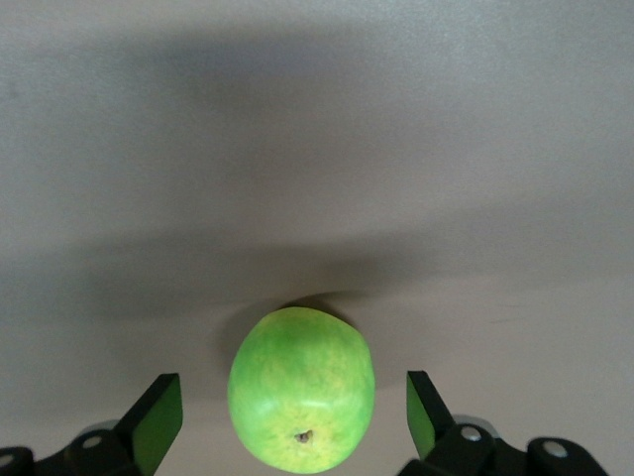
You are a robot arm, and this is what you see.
**Question:** left/right distance from the fingertips to the apple
Report lengths in centimetres. Answer in JSON. Count left as positive.
**Answer:** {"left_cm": -0.3}

**Question:** How far ahead of your fingertips is the apple, counting only the way the gripper faces? Report lengths in centimetres. Answer in JSON.
**Answer:** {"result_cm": 1.0}

